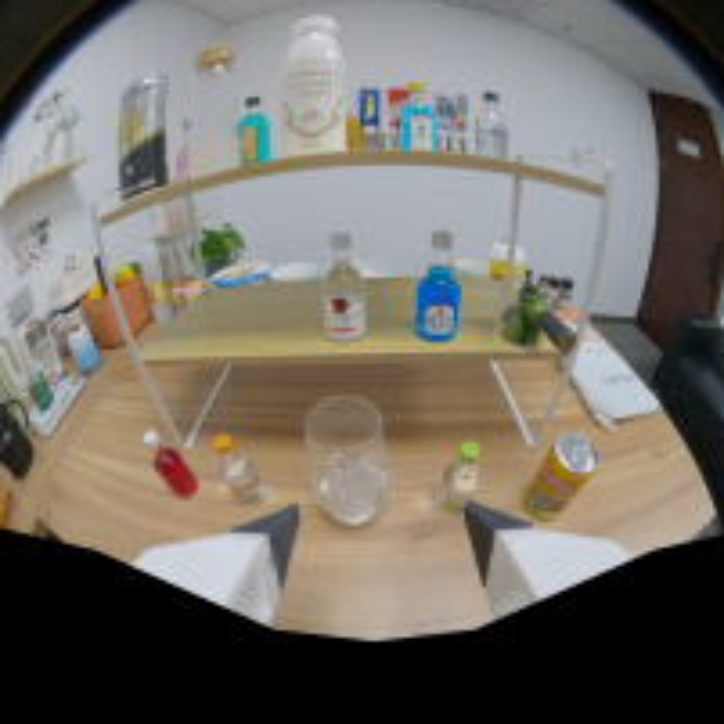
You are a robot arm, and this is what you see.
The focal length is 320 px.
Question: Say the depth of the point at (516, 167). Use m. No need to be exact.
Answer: approx. 0.18 meters

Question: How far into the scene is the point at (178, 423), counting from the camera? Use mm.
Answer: approx. 432 millimeters

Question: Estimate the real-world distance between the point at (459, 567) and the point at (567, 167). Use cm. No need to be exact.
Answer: approx. 243 centimeters

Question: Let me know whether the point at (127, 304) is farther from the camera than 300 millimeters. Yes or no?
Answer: yes

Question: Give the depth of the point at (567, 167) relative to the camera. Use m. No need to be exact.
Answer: approx. 1.52 meters

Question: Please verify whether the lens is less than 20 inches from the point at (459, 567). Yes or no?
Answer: yes

